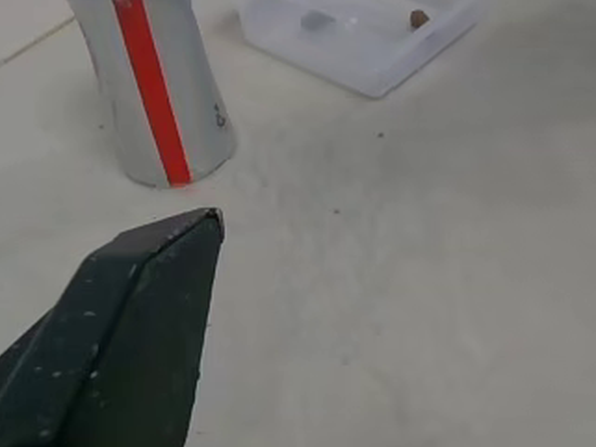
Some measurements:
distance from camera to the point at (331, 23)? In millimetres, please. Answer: 378
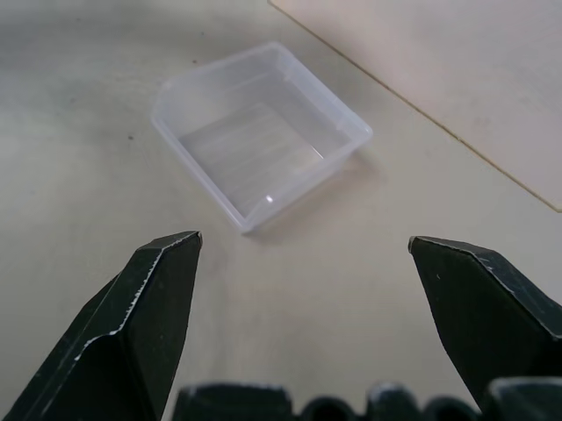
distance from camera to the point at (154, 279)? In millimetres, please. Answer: 68
